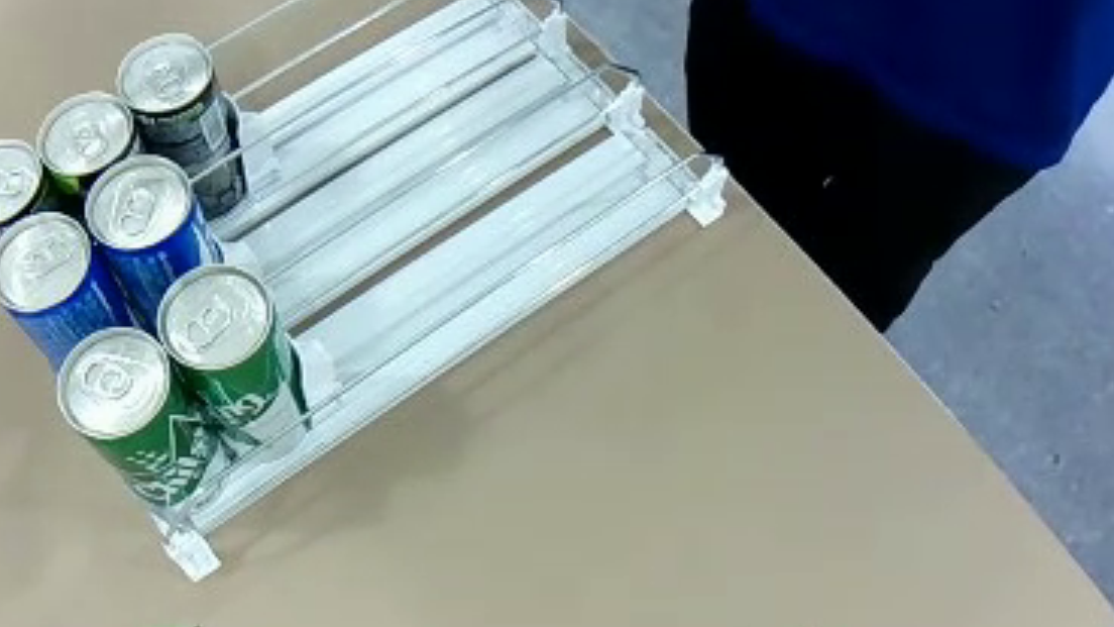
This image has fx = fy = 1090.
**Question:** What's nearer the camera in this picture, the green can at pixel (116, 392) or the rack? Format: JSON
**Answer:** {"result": "green can"}

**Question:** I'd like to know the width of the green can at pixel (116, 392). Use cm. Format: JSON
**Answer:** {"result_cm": 4.5}

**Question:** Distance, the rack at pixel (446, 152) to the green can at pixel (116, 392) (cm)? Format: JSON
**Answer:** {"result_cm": 28.6}

